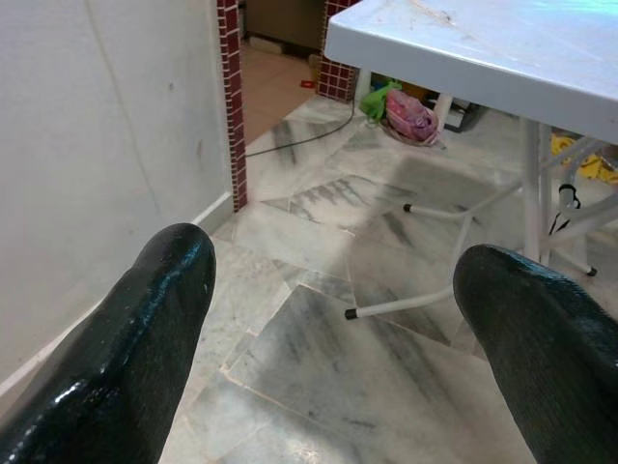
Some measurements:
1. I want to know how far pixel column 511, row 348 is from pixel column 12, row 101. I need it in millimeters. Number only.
777
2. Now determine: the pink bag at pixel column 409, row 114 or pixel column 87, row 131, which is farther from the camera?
pink bag at pixel column 409, row 114
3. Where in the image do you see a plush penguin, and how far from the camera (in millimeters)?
plush penguin not visible
